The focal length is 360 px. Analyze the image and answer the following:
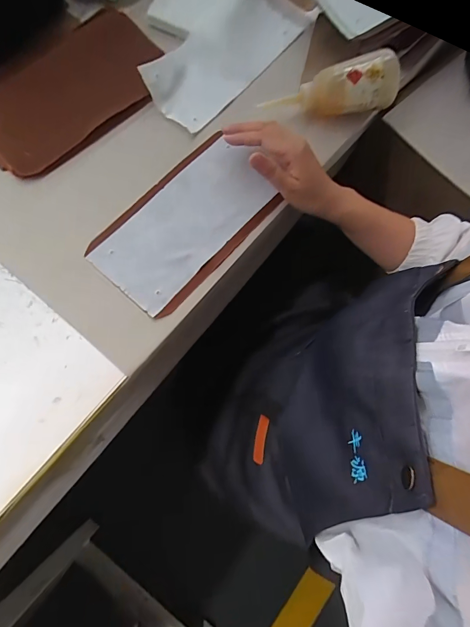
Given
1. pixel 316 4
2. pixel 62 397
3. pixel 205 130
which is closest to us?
pixel 62 397

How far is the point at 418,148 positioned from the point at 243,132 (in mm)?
363

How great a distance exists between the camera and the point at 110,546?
107.1 cm

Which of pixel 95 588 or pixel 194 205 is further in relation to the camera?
pixel 95 588

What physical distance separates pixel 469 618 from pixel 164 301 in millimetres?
347

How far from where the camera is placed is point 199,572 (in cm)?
108.1

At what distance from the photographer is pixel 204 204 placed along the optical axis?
0.459 m

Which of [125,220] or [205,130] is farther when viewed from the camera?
[205,130]

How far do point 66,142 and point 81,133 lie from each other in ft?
0.140

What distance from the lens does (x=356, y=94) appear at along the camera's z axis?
470mm

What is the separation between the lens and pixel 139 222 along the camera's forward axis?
43.4cm

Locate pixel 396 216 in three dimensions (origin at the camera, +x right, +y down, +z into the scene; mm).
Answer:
(211, -126, 475)

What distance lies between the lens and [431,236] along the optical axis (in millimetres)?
461

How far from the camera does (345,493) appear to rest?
0.288m

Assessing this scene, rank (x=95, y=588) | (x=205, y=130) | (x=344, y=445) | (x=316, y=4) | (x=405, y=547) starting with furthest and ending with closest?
(x=95, y=588)
(x=316, y=4)
(x=205, y=130)
(x=344, y=445)
(x=405, y=547)

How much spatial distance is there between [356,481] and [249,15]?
24.20 inches

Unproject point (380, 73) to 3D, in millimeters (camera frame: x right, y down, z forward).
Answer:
(182, -301, 456)

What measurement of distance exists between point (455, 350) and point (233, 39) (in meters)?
0.548

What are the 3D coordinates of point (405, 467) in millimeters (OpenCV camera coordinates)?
(111, 99, 236)

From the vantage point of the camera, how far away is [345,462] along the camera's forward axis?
0.968 feet

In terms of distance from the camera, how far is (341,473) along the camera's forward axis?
0.972 ft

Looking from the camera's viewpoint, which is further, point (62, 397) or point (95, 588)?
point (95, 588)

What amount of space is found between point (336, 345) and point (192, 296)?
0.168 metres
